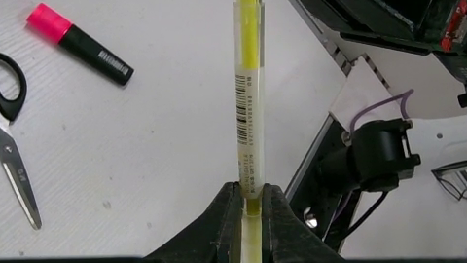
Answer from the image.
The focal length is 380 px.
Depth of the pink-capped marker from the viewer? The pink-capped marker lies at roughly 36.0 centimeters from the camera.
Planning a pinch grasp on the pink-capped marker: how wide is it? Measured across, the pink-capped marker comes to 2.4 centimeters.
